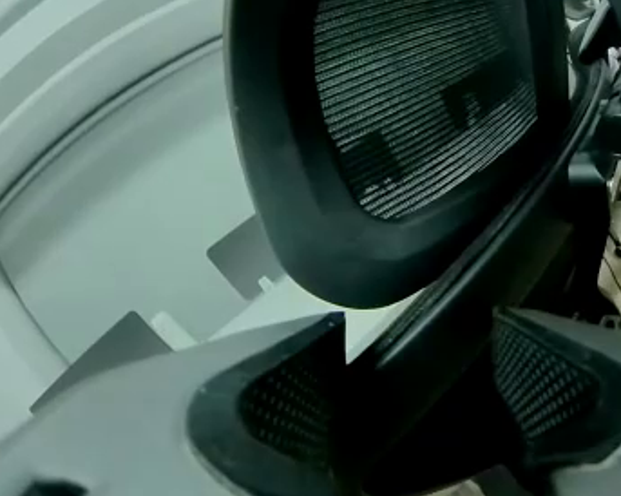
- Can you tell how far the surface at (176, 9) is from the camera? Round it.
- about 89 cm
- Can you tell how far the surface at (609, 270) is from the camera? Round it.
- about 73 cm
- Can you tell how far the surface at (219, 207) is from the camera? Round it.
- about 125 cm
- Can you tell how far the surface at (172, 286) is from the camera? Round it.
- about 125 cm
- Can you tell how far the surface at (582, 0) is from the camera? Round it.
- about 35 cm
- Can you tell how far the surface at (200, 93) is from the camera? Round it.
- about 114 cm
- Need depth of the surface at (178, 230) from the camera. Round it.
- about 123 cm
